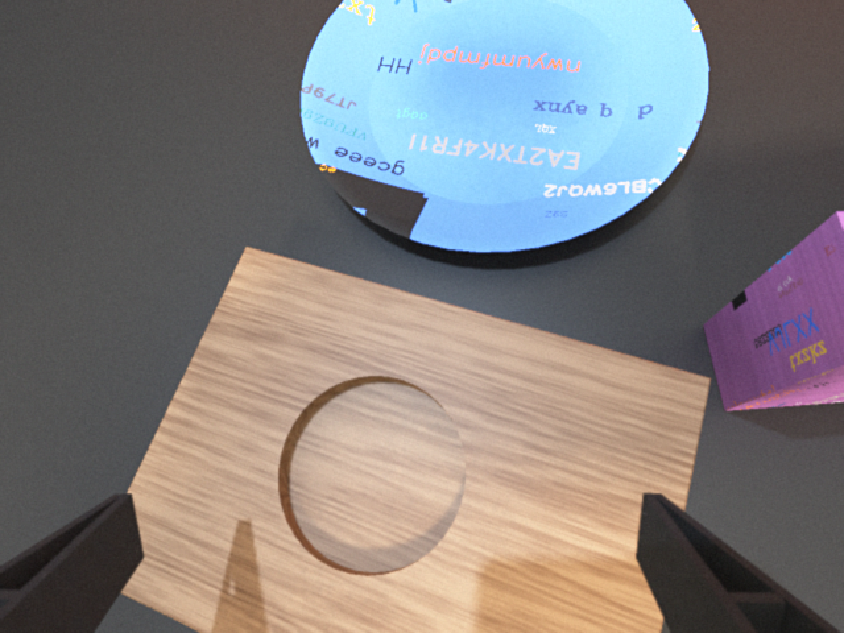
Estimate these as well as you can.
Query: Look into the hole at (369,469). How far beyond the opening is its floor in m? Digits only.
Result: 0.007
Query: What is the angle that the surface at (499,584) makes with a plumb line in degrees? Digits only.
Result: 90
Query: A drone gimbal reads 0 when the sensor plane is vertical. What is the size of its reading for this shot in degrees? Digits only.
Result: 69
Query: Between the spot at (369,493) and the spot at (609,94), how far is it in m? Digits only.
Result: 0.173
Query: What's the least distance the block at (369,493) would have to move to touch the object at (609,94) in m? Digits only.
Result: 0.026
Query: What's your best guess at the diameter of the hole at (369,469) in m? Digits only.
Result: 0.050
